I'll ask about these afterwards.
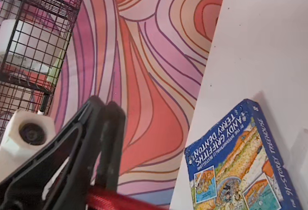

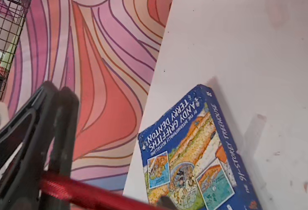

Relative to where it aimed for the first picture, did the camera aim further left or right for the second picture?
right
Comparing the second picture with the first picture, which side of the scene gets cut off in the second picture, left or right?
left
